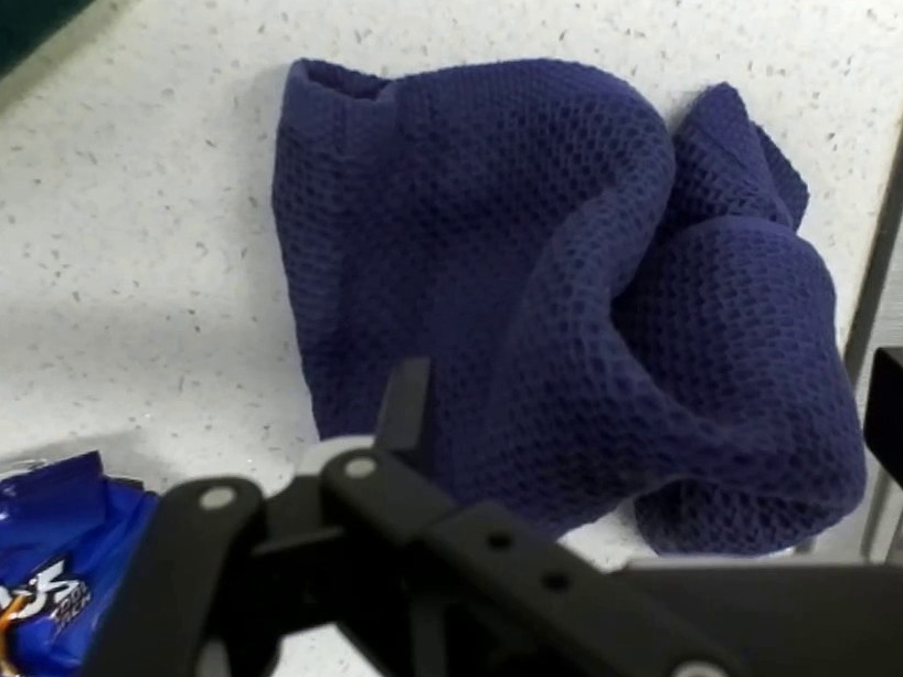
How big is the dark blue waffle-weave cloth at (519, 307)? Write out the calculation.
Actual size ≈ 15.7 cm
Endpoints: (293, 308), (834, 306)
Size in pixels = √((834 − 293)² + (308 − 306)²) = 541 px
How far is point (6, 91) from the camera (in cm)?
24.2
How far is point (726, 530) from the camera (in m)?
0.217
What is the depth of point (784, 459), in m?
0.161
